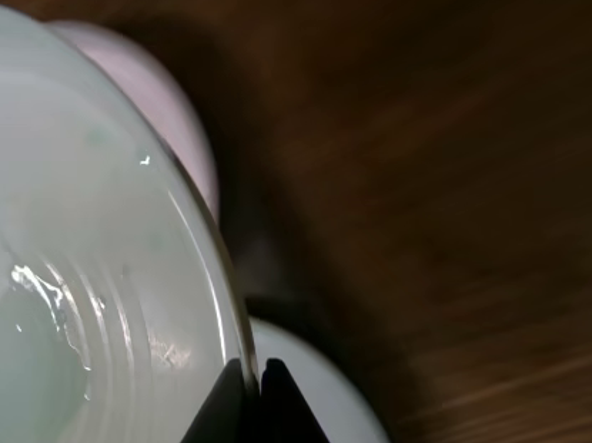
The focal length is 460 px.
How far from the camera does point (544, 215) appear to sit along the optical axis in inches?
8.45

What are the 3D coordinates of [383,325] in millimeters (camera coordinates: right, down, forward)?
(44, 53, 242)

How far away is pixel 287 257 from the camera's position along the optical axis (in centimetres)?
25.4

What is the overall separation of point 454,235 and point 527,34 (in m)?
0.094

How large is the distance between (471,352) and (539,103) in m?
0.119

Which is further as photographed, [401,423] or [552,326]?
[401,423]

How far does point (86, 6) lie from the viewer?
276 mm

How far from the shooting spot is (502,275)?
8.76 inches

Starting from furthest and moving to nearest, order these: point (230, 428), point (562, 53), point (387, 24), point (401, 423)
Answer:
point (401, 423), point (387, 24), point (562, 53), point (230, 428)

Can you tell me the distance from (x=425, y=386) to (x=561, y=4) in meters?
0.185

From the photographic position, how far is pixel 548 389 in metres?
0.223

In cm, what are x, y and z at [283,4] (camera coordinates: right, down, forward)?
(-0.7, -11.3, 23.9)

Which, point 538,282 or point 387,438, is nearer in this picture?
point 538,282

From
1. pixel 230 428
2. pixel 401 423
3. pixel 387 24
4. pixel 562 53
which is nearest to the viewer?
pixel 230 428

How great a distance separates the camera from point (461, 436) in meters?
0.237

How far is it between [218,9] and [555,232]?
202mm

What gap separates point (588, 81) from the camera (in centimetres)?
20.4

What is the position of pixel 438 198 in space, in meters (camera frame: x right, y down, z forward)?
(0.067, -0.011, 0.227)

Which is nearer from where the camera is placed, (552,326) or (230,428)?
(230,428)

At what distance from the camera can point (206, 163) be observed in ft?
0.791

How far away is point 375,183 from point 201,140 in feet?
0.303

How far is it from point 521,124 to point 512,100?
0.038 ft

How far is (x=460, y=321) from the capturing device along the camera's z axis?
23.1cm
